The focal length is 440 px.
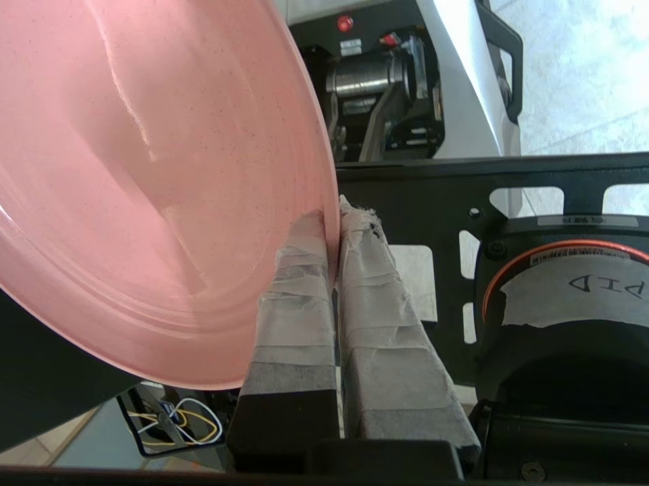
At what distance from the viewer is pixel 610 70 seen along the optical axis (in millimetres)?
913

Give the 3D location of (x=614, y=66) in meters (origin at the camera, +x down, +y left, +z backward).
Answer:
(-0.357, -0.584, -0.907)

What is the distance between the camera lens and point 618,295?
0.188 metres

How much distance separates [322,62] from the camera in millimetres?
823

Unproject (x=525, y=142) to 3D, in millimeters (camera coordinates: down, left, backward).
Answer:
(-232, -463, -1031)

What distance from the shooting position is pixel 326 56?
2.699ft

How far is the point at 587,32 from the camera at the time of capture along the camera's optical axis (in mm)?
891

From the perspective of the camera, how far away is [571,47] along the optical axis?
912 millimetres

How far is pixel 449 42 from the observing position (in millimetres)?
760

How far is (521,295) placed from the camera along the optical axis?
210mm

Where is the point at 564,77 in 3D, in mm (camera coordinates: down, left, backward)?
(-349, -504, -943)

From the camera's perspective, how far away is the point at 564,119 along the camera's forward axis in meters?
0.983
